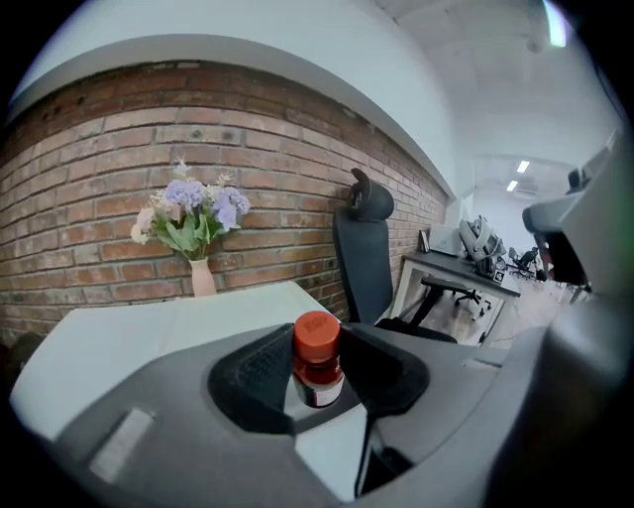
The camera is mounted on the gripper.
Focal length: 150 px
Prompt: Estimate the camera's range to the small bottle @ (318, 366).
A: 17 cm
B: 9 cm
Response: B: 9 cm

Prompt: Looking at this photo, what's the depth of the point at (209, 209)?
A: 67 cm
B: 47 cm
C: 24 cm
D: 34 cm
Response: C: 24 cm

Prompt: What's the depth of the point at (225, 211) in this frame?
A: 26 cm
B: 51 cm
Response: A: 26 cm

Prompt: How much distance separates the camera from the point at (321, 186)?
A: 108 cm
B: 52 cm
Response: B: 52 cm

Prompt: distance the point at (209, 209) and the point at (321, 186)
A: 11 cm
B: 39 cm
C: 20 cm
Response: B: 39 cm

